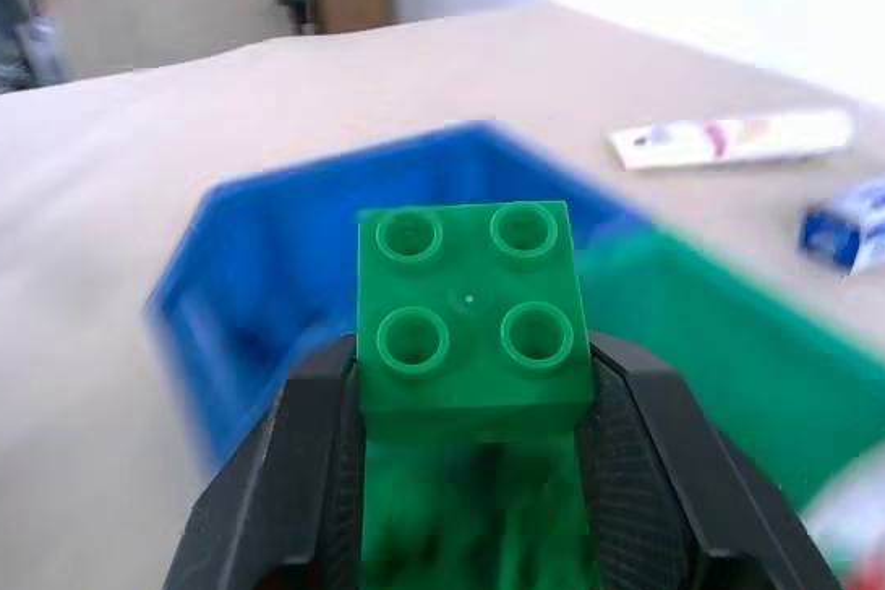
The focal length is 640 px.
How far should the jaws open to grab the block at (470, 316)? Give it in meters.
approximately 0.032 m
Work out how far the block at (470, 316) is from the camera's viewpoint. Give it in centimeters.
approximately 9.1 cm
